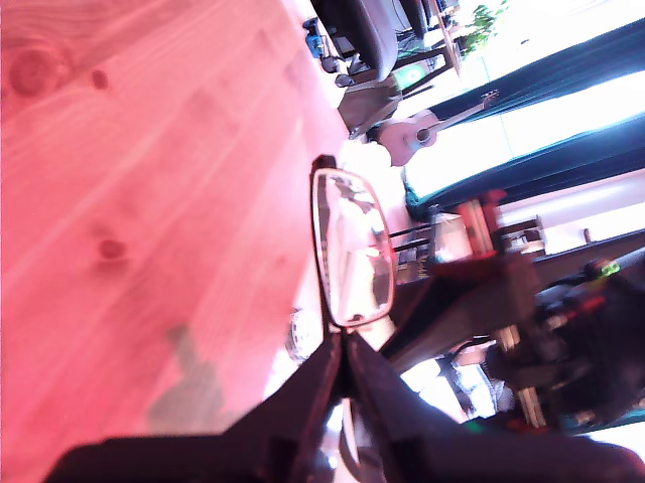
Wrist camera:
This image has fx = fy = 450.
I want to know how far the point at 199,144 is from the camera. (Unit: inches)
~13.0in
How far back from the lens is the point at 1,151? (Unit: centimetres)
~20.3cm
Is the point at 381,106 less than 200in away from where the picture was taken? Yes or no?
Yes
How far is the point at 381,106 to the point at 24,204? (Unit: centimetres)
~285.1cm
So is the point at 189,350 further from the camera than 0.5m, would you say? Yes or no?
No
